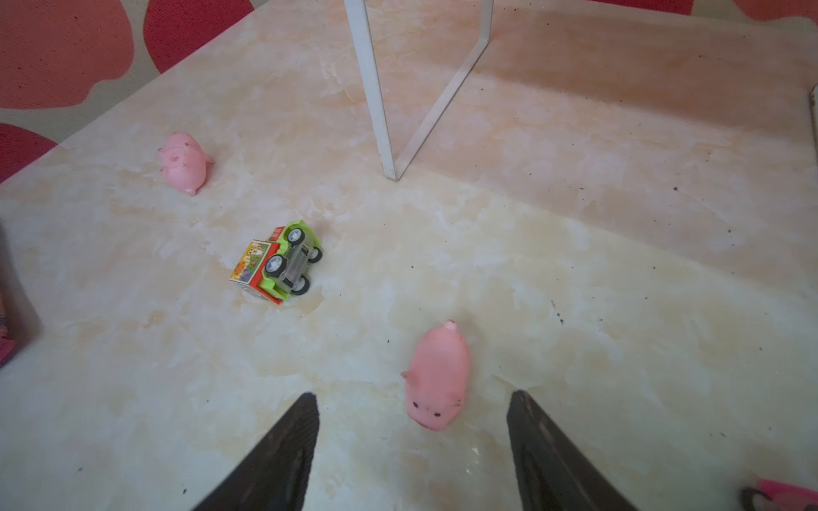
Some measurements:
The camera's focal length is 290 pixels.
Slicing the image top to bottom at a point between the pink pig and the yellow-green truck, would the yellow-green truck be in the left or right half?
Left

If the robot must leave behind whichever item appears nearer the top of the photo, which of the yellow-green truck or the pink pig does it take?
The pink pig

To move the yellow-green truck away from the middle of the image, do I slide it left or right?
Left

